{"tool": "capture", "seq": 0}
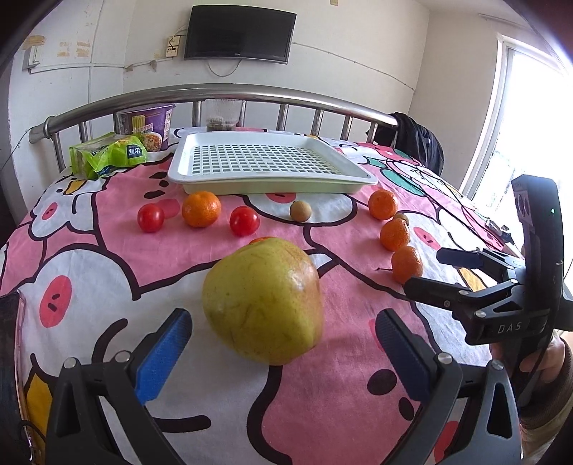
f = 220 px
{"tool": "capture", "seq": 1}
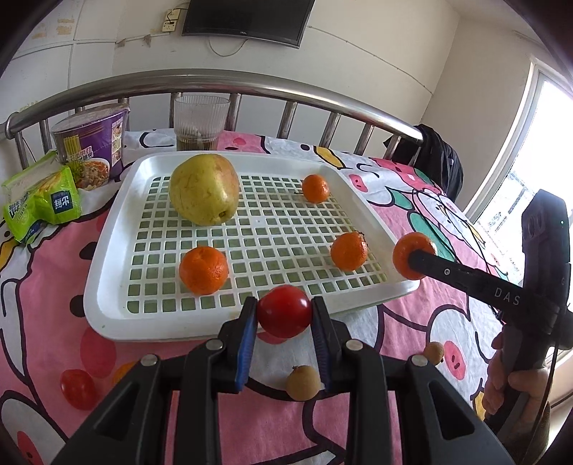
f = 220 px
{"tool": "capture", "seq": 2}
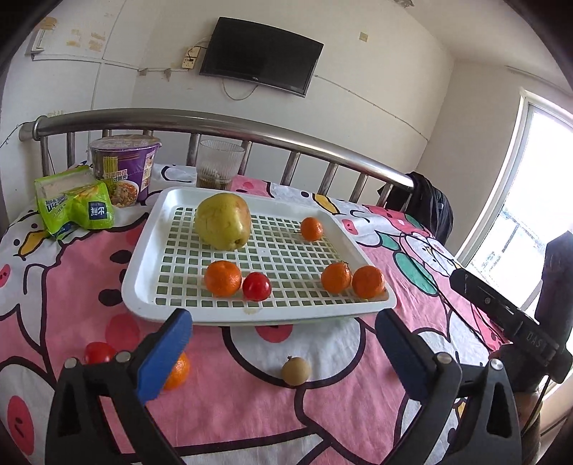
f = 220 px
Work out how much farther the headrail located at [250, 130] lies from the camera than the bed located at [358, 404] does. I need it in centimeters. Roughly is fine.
35 cm farther.
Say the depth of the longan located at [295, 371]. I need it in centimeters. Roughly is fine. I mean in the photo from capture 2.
It's roughly 16 cm from the lens.
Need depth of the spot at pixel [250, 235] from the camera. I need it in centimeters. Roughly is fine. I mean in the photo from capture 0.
The camera is 22 cm from the spot at pixel [250, 235].
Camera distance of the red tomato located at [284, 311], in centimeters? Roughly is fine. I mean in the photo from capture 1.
About 10 cm.
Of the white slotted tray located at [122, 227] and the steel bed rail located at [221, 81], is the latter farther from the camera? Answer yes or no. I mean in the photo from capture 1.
yes
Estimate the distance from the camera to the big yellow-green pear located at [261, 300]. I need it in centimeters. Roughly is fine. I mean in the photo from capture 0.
Around 10 cm.
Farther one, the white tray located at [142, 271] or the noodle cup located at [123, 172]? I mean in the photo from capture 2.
the noodle cup
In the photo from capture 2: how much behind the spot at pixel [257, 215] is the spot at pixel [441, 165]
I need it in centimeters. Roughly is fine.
123 cm more distance.
